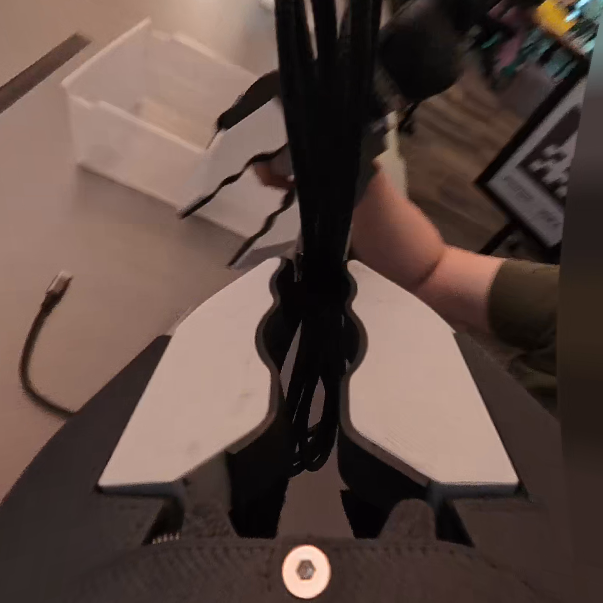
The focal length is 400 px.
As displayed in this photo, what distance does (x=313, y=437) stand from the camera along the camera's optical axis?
0.148m

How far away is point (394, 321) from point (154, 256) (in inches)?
16.17

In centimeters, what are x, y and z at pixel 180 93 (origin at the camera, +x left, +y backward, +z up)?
(17.2, -59.0, 30.6)

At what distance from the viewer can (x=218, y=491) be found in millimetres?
67

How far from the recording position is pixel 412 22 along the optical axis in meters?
0.188

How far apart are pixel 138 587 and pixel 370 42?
0.354 feet

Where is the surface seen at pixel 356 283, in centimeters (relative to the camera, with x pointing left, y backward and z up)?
(-1.6, -11.2, 0.5)

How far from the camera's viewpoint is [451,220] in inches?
87.20

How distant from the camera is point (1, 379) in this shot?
0.337 meters

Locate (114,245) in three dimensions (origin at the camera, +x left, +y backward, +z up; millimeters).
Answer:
(200, -447, 63)

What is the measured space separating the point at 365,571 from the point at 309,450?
9.8cm

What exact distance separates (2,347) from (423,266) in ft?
1.492

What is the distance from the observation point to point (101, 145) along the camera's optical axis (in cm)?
45.6

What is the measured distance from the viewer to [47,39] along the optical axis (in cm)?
58.7

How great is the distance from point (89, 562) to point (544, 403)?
490mm

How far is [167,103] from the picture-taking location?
603mm

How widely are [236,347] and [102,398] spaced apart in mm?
28

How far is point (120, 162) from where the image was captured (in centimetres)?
47.2
